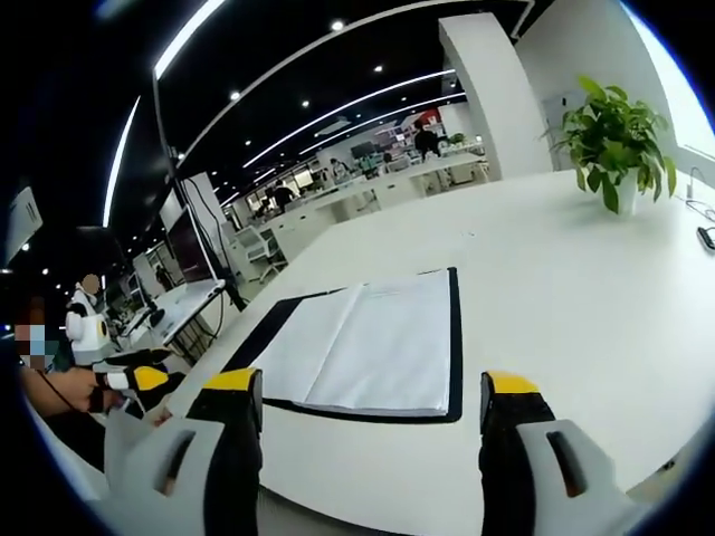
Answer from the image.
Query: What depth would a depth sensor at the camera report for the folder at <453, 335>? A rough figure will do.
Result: 0.3 m
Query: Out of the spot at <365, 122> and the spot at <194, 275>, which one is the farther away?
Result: The spot at <365, 122>
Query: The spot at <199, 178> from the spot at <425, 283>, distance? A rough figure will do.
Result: 5.3 m
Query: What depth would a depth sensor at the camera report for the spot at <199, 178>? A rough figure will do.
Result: 3.7 m
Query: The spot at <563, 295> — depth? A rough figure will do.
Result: 0.3 m
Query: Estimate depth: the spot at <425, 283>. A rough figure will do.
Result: 0.4 m
